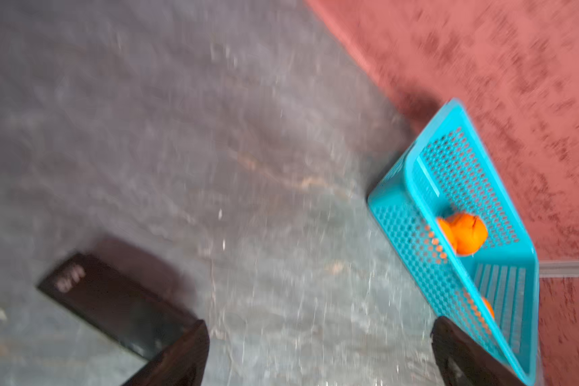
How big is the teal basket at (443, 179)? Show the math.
Real size: about 35.4 cm
Opposite edges: (410, 146), (534, 383)
Size in pixels = sqrt((534 - 410)^2 + (383 - 146)^2) = 267 px
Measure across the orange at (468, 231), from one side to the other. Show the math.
Real size: about 5.7 cm
Opposite edges: (454, 236), (485, 226)
Size in pixels = sqrt((485 - 454)^2 + (236 - 226)^2) = 33 px
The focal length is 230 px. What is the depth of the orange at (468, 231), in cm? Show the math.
Distance from the camera = focal length * real size / size in pixels = 230 * 5.7 / 33 = 39.7 cm
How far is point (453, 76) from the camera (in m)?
0.419
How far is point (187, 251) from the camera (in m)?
0.207
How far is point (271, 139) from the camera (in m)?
0.286
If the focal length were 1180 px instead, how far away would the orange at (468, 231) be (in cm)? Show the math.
Distance from the camera = focal length * real size / size in pixels = 1180 * 5.7 / 33 = 203.8 cm
